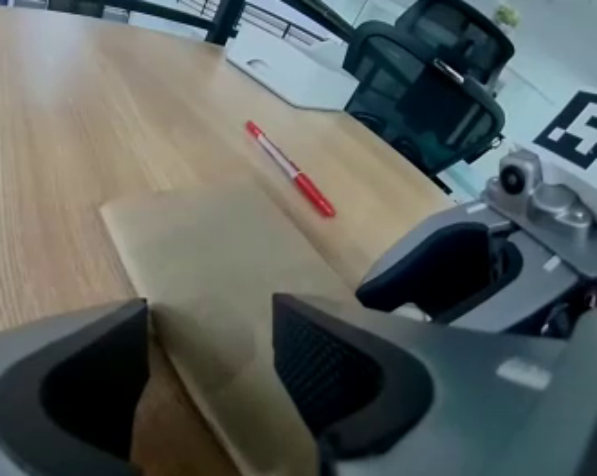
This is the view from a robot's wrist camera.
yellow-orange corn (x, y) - not in this picture
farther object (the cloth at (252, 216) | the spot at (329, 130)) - no cloth visible
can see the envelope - yes
